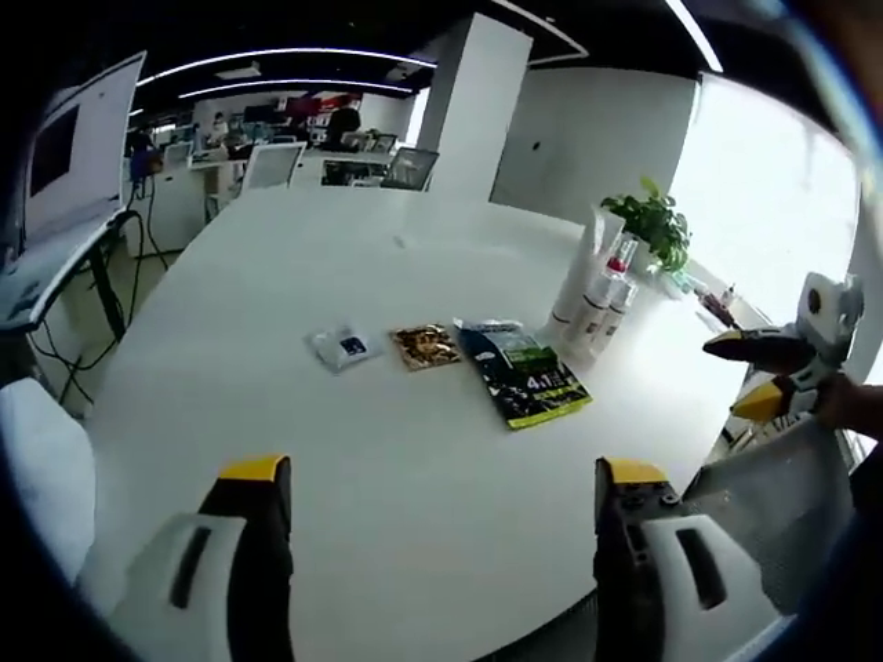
Planning a pinch grasp: is the gold foil sachet at (424, 345) narrower than the 6.1 in finger gap? Answer yes or no.
Yes
Next, the distance between the dark label at (353, 346) and the gold foil sachet at (424, 345). (in inches) Round it. Digits only.
3
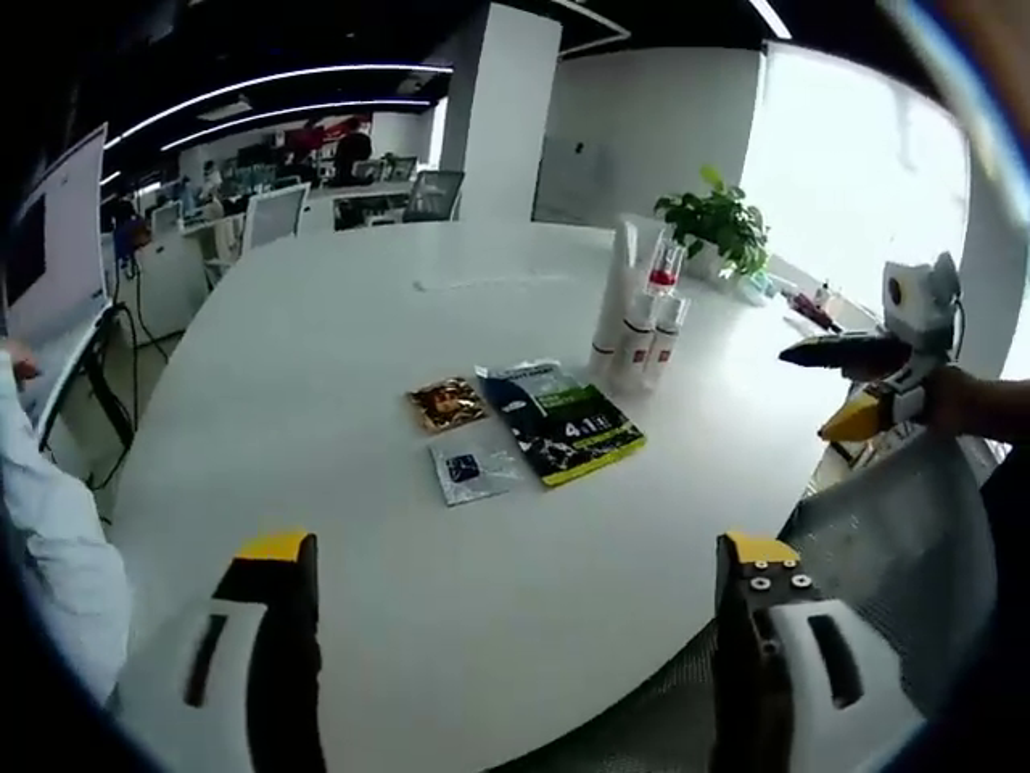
Planning a pinch grasp: is the gold sachet at (448, 403) narrower than the 1 in finger gap? Answer yes or no.
No
Next, the distance between the gold sachet at (448, 403) and the green-and-black book at (564, 422). (in inches) Round it. Digits only.
4
